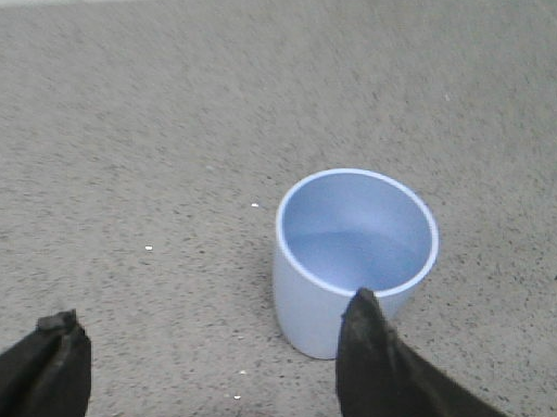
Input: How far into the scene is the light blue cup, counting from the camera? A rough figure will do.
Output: 31 cm
